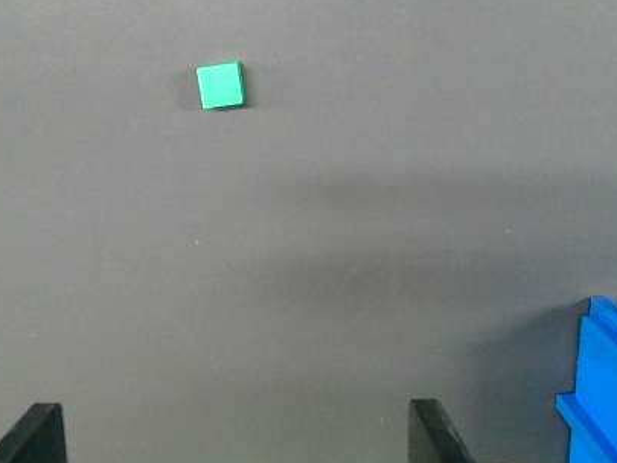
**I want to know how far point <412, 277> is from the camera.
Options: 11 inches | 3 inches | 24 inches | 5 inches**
24 inches

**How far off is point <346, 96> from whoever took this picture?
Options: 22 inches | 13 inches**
22 inches

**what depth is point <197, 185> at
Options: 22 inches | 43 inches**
22 inches

